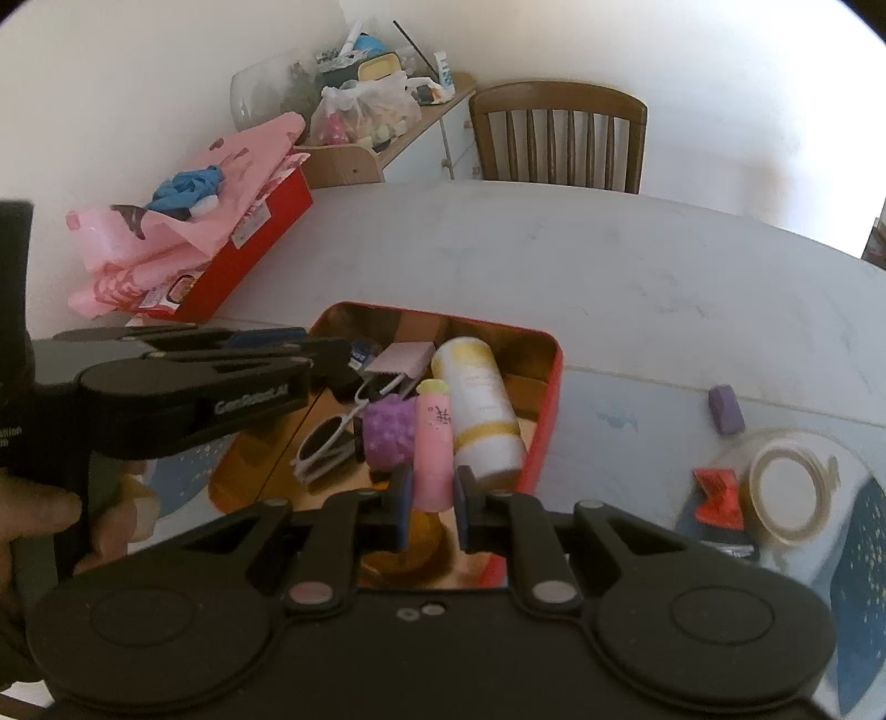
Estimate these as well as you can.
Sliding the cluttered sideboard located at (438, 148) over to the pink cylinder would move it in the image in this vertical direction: down.
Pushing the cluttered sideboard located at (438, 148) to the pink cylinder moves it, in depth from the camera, closer
